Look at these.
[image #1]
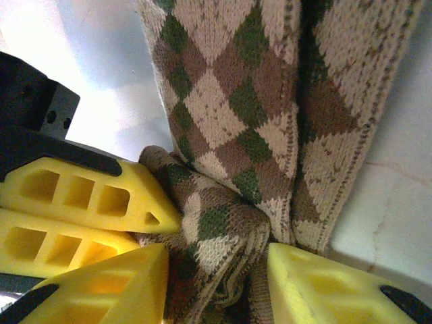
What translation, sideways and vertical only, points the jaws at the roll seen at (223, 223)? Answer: Right 0.001 metres; up 0.017 metres
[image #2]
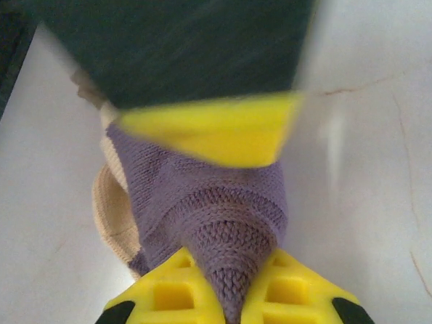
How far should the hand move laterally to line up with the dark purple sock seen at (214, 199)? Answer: Left 0.005 metres
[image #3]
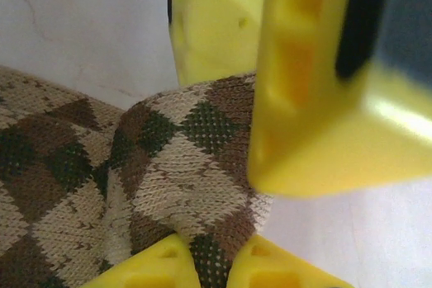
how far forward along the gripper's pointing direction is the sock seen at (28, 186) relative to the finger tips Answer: 0.010 metres
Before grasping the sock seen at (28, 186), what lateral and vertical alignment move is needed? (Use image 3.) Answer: Left 0.055 metres; up 0.017 metres
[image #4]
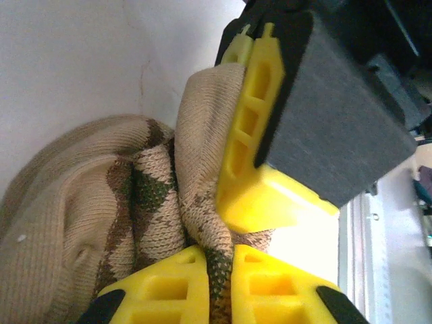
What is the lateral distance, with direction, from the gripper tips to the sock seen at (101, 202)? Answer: Left 0.038 metres
